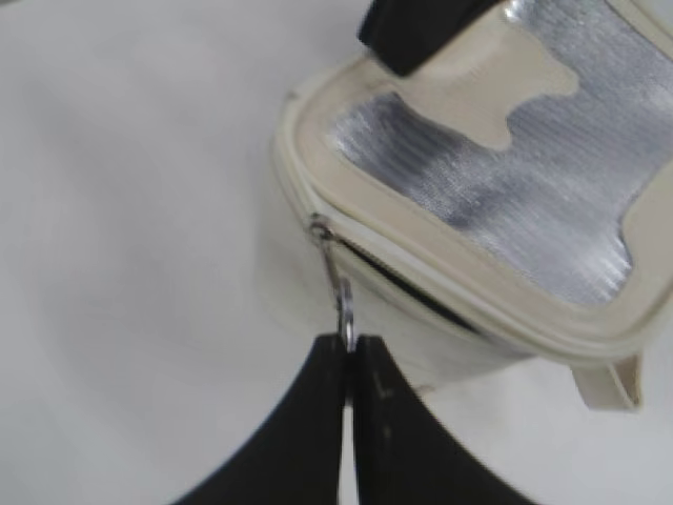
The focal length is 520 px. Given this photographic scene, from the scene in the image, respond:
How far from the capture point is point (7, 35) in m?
0.368

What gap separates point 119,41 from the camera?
14.73 inches

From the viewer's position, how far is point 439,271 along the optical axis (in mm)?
130

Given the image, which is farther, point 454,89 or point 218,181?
point 218,181

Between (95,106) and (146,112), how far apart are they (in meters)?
0.033

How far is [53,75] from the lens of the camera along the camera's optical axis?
0.355 meters

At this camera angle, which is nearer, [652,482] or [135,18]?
[652,482]

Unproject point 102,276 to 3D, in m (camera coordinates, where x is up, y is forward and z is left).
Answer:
(-0.023, 0.289, 0.130)

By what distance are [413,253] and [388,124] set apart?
4.1 cm

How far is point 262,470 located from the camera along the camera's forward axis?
6.9 cm

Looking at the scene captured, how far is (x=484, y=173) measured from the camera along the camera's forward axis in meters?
0.146

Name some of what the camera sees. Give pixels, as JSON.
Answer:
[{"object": "ring", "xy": [344, 311]}]

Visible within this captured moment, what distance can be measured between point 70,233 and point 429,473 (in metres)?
0.286

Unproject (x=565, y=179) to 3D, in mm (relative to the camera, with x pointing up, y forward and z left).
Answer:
(16, 148, -65)

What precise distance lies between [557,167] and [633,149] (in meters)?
0.027

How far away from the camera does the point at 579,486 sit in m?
0.255

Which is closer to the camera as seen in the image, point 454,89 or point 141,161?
point 454,89

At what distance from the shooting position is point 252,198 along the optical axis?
323 millimetres
